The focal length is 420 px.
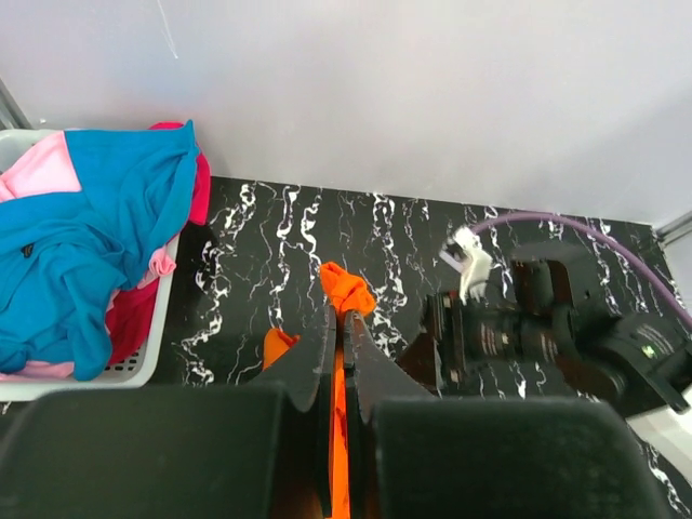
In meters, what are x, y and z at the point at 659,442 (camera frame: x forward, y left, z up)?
(0.327, -0.244, -0.141)

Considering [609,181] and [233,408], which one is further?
[609,181]

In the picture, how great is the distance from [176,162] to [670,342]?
0.546 m

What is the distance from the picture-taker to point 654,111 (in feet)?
1.966

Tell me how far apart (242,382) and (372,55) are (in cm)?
45.4

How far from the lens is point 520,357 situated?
16.45 inches

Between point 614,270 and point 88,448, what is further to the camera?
point 614,270

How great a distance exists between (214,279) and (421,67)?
41.1 cm

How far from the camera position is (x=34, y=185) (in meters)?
0.489

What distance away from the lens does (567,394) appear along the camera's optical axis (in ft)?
2.184

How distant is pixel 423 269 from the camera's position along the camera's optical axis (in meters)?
0.715

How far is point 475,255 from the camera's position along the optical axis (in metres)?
0.448

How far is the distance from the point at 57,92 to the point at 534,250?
1.997ft

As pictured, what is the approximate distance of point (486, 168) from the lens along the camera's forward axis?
27.86 inches

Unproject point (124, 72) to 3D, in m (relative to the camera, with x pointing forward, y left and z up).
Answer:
(0.519, 0.277, 0.237)

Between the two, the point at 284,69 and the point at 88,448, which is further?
the point at 284,69

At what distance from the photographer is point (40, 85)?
532 millimetres

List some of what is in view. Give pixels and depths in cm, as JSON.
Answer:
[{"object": "orange cloth", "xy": [344, 290], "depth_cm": 15.0}]
